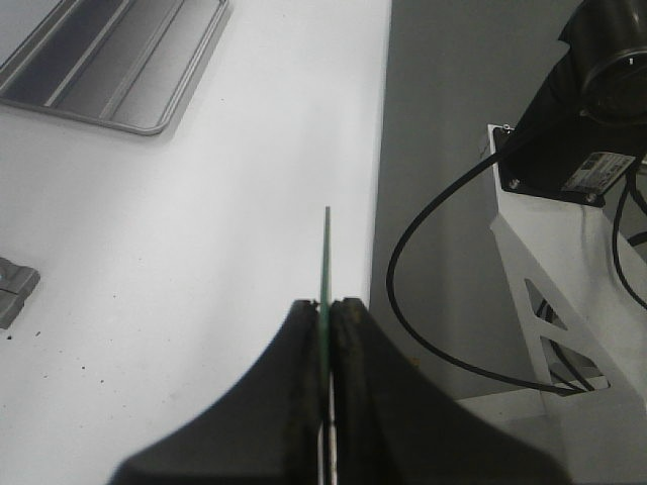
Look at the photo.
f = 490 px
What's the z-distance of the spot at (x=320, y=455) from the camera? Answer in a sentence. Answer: The z-distance from the camera to the spot at (x=320, y=455) is 9 cm.
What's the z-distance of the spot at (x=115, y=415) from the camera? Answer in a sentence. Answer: The z-distance from the camera to the spot at (x=115, y=415) is 28 cm.
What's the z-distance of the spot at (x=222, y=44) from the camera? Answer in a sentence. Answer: The z-distance from the camera to the spot at (x=222, y=44) is 50 cm.
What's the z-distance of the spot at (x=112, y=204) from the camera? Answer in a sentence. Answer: The z-distance from the camera to the spot at (x=112, y=204) is 36 cm.
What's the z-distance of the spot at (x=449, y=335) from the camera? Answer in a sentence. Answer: The z-distance from the camera to the spot at (x=449, y=335) is 119 cm.
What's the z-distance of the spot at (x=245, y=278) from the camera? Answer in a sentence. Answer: The z-distance from the camera to the spot at (x=245, y=278) is 35 cm.
